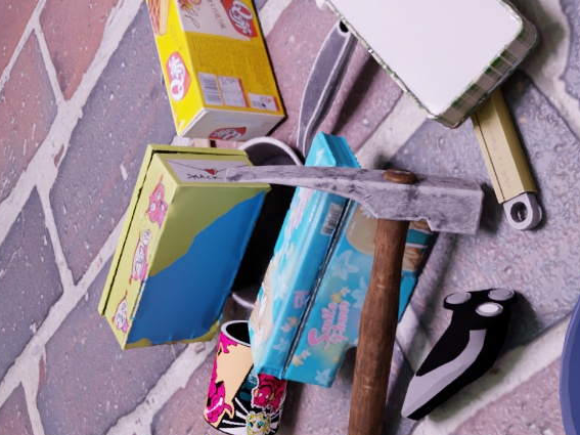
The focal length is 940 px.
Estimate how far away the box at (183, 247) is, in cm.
101.6
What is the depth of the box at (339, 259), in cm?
90.3
